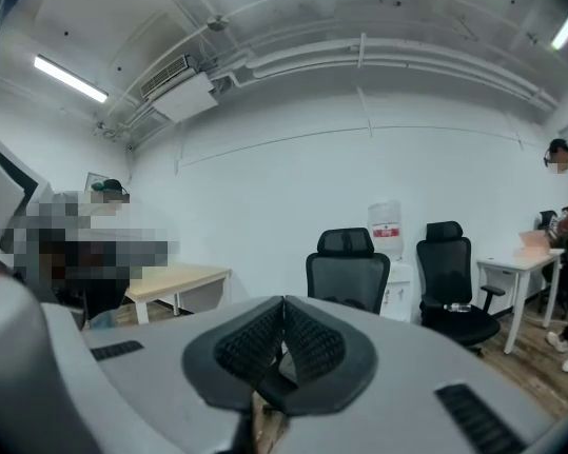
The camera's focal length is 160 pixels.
**What depth does the camera see pixel [370, 173] at?**
Approximately 1.27 m.

**Work out how far pixel [212, 243] is from the camera's viewpoint.**
About 1.71 m.

**Under 1 m from the camera, pixel [181, 117]? Yes or no?**
no

**What is the depth value of pixel [278, 72]?**
Pixel [278, 72] sits about 1.18 m away.

**Find the distance between pixel [266, 196] and the camera.**
Approximately 1.54 m.

